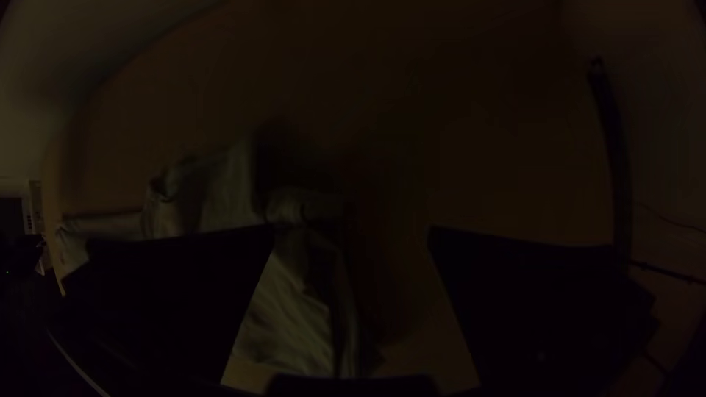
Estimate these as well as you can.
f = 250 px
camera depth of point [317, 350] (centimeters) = 15.6
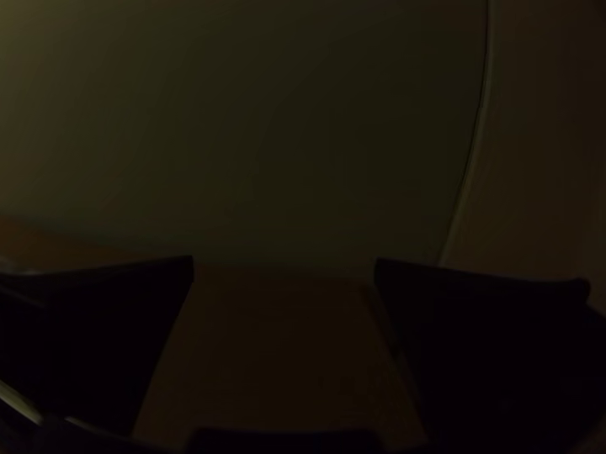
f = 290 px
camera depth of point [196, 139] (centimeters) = 53.3
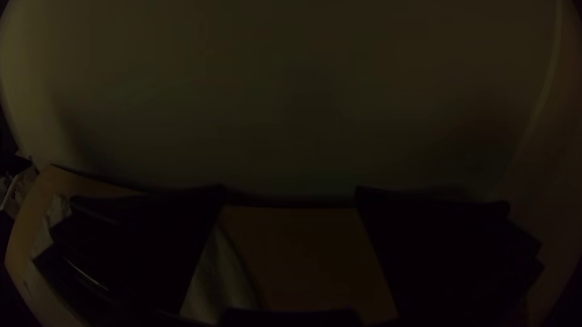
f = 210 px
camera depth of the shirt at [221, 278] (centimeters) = 21.0
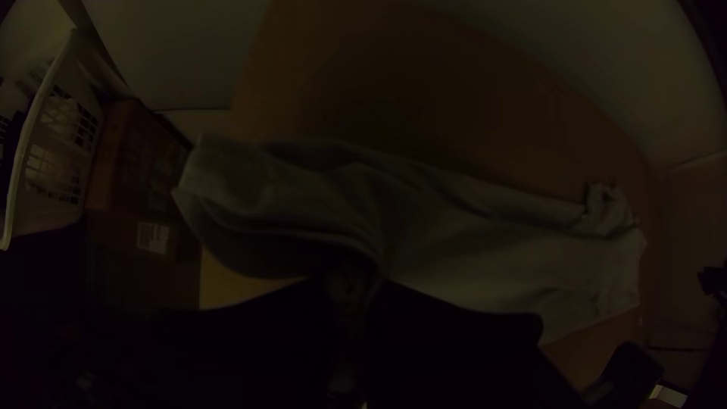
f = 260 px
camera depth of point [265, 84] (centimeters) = 19.8
